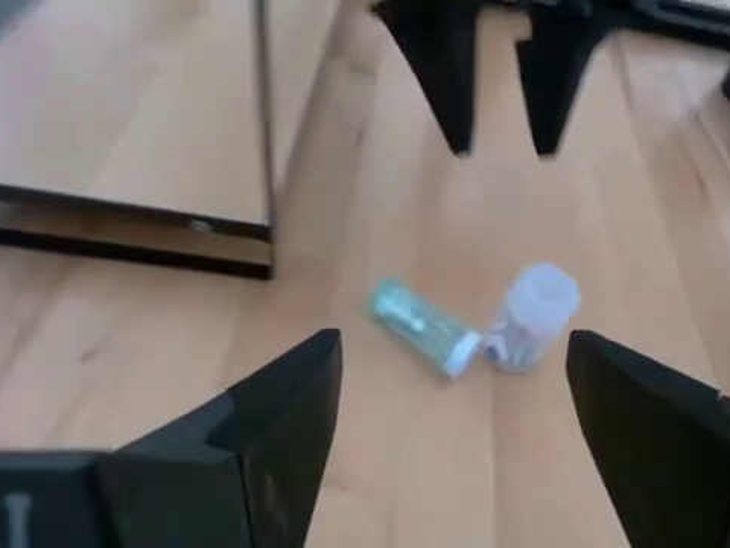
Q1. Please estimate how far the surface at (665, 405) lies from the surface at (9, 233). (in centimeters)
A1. Approximately 34.0cm.

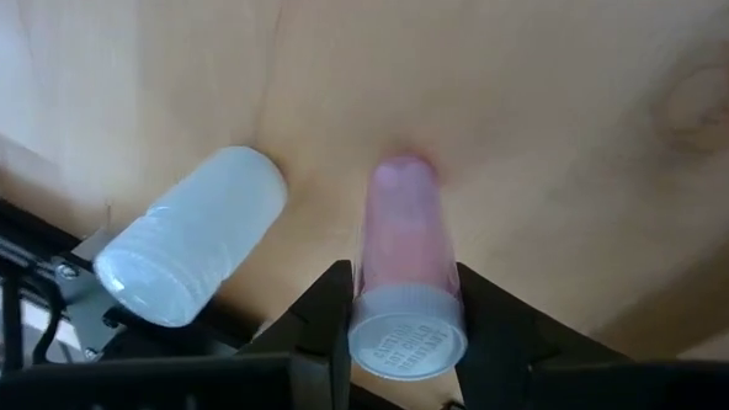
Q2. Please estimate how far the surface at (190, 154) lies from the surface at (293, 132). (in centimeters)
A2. Approximately 5.2cm.

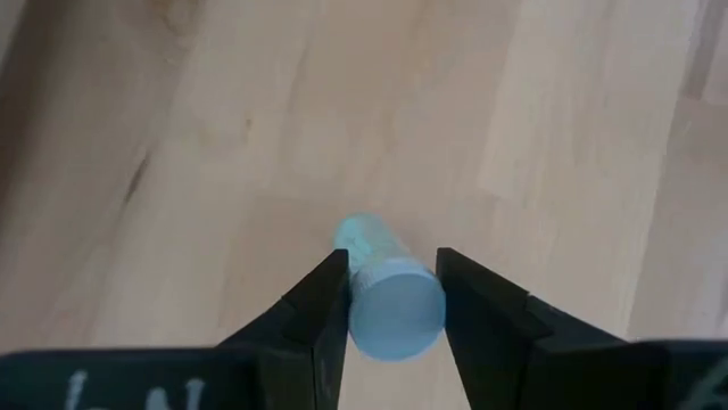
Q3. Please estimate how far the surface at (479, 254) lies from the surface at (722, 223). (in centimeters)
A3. Approximately 13.0cm.

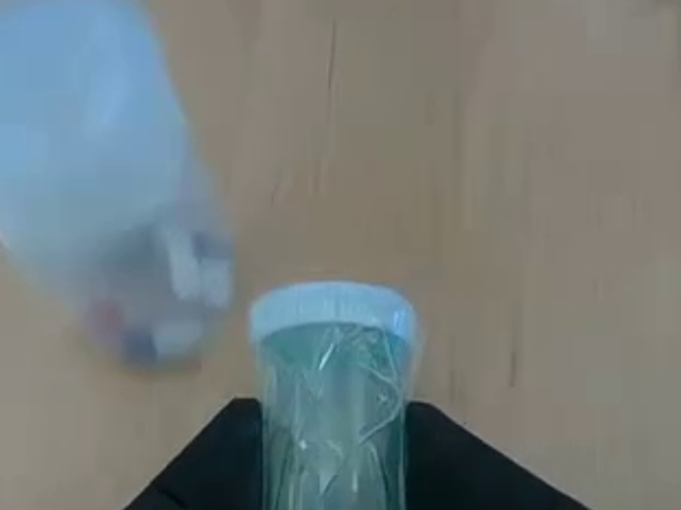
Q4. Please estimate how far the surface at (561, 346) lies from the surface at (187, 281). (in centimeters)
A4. Approximately 7.0cm.

